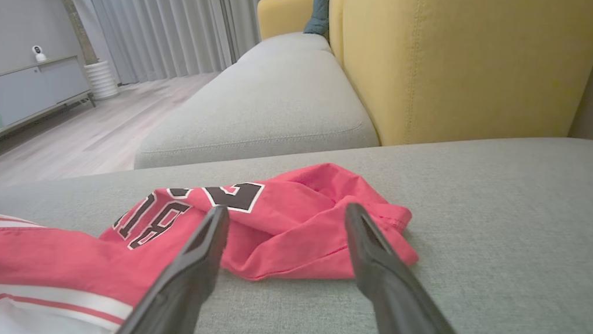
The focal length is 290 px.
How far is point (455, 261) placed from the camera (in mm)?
212

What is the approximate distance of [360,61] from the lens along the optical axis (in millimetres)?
897

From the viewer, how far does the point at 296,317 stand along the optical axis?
184 millimetres

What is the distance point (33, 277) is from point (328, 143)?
1.639 feet

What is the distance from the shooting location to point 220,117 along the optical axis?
677mm

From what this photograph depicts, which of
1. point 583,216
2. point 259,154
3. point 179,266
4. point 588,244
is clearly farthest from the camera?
point 259,154

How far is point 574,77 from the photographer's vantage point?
465 millimetres

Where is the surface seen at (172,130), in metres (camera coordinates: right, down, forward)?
(-0.292, -0.085, 0.668)

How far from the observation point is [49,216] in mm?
338

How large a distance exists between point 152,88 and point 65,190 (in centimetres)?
329.8

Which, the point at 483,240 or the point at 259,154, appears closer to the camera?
the point at 483,240

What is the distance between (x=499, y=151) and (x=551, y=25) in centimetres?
22.3

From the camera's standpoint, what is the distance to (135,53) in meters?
3.695

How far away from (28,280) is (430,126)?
558 mm

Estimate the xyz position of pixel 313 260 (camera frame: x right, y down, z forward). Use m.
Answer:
(0.012, 0.066, 0.199)

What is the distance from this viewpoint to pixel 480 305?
180mm

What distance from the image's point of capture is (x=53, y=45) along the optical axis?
282.0 cm

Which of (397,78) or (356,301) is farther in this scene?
(397,78)

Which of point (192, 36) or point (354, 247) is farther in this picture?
point (192, 36)

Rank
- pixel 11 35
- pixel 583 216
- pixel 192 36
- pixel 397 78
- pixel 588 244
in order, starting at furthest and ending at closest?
pixel 192 36 > pixel 11 35 > pixel 397 78 > pixel 583 216 > pixel 588 244

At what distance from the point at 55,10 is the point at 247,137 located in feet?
11.948

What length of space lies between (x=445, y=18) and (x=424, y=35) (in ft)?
0.112

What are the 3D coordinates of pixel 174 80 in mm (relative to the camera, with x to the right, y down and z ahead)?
(-1490, -1049, 3516)
